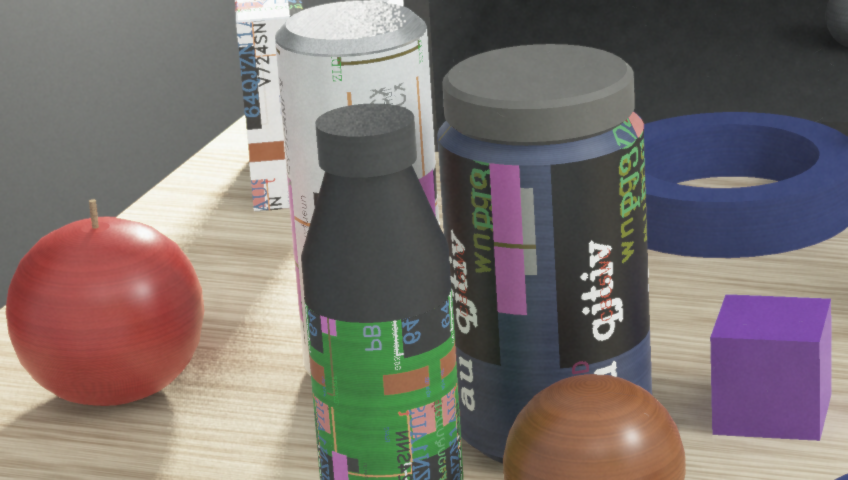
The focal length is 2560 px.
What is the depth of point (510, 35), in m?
1.27
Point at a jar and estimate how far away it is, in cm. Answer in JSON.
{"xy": [542, 228], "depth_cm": 82.0}
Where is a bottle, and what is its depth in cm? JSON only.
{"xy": [379, 306], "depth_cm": 77.2}
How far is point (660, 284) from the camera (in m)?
1.00
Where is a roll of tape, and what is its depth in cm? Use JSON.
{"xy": [743, 210], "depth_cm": 101.3}
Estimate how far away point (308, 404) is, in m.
0.92
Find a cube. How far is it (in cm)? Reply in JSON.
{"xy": [771, 367], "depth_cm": 86.2}
